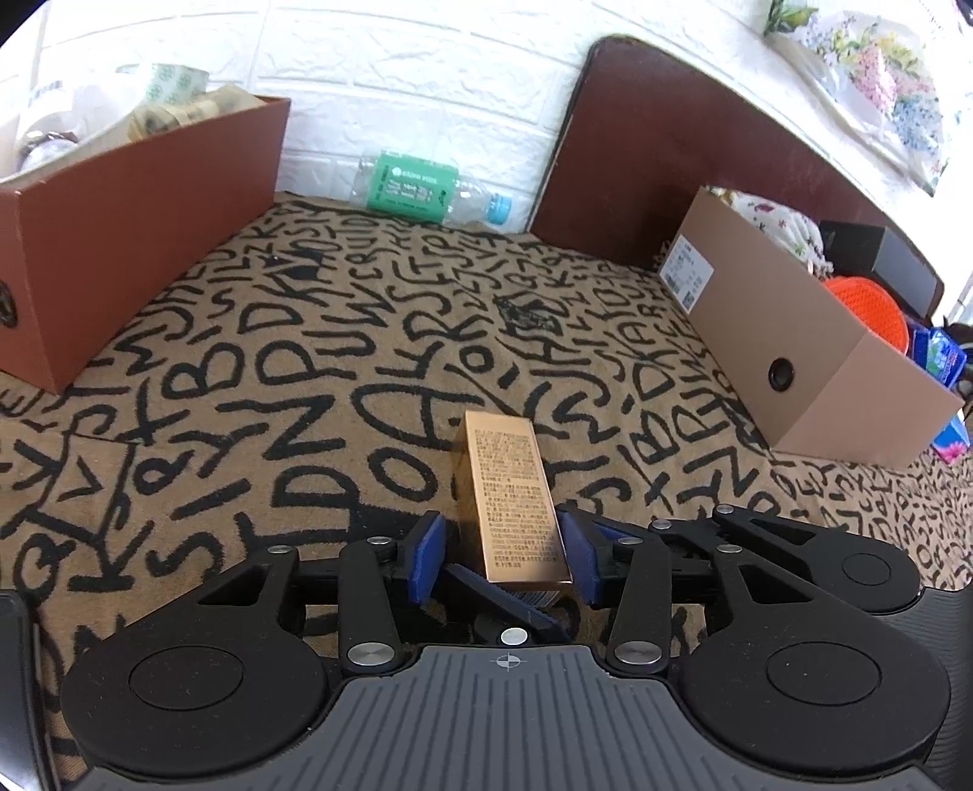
To reach the slim gold carton seen at <514, 496>, does the tan cardboard box seen at <809, 340> need to go left or right, judging by the image? left
is the slim gold carton seen at <514, 496> too wide for a gripper opening of 3 in? True or false? false
To reach the brown box seen at <140, 224>, which vertical direction in the picture must the slim gold carton seen at <514, 496> travel? up
in this photo, which way does the tan cardboard box seen at <809, 340> have to slide to end up at the brown box seen at <140, 224>: right or left? left
Seen from the camera, does the slim gold carton seen at <514, 496> have to move closer or farther to get over to the tan cardboard box seen at <809, 340>? farther
